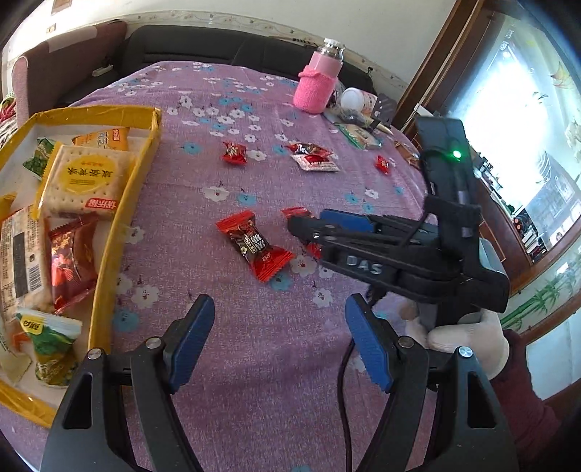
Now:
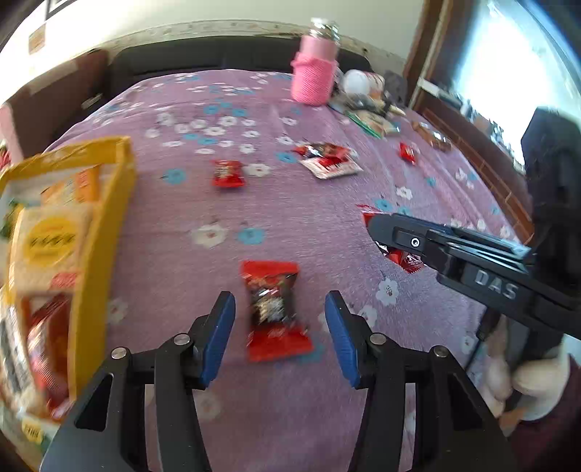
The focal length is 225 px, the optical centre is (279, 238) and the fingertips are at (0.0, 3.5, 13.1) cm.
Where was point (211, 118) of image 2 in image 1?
[224, 108]
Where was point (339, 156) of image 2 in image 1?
[322, 156]
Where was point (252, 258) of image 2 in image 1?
[245, 212]
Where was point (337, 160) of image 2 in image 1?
[320, 159]
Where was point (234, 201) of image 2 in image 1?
[236, 174]
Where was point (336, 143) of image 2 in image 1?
[322, 146]
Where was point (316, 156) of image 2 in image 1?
[303, 153]
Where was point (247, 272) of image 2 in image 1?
[242, 220]
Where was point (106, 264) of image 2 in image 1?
[135, 198]
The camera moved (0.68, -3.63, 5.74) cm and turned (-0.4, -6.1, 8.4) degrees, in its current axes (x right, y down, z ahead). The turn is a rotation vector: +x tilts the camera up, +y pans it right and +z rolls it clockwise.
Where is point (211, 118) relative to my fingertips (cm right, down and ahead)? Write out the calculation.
Same point in image 1: (224, 108)
Lens distortion: too large to triangulate
Depth by eye ≈ 27.2 cm
Right of the camera ≈ -9.5 cm
Down from the camera ≈ -16.8 cm
From the fingertips = (right, down, depth) − fingertips = (-9.5, -16.8, 27.2) − (0.0, 3.5, 13.1) = (-9.5, -20.3, 14.1) cm
Between the fingers? no
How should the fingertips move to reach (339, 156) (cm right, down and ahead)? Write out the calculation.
Same point in image 1: (322, 156)
Lens distortion: too large to triangulate
Depth by eye ≈ 23.3 cm
Right of the camera ≈ 6.7 cm
Down from the camera ≈ -9.2 cm
From the fingertips = (right, down, depth) − fingertips = (6.7, -9.2, 23.3) − (0.0, 3.5, 13.1) = (6.7, -12.7, 10.2) cm
Between the fingers? no
